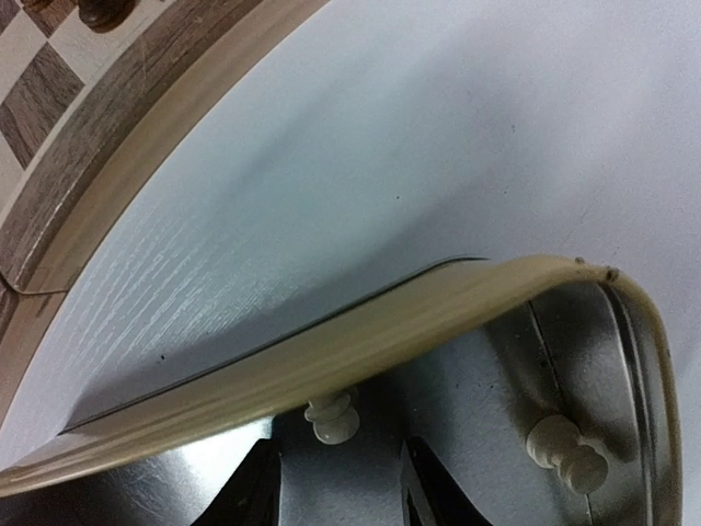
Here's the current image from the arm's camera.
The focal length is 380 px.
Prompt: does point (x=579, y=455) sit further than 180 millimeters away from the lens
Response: nope

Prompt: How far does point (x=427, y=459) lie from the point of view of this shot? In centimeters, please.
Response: 7.8 centimeters, roughly.

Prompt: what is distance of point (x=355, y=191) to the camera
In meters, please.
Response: Point (x=355, y=191) sits about 0.100 meters away.

